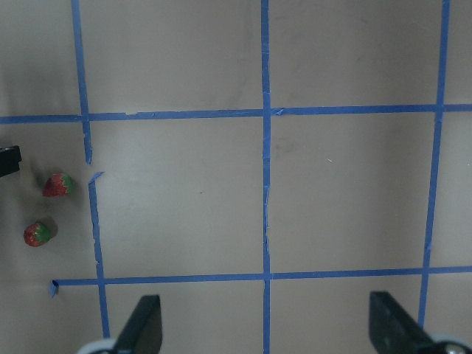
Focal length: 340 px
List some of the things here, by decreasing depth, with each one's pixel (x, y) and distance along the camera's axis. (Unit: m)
- red strawberry: [37, 234]; 0.465 m
- red strawberry: [60, 184]; 0.450 m

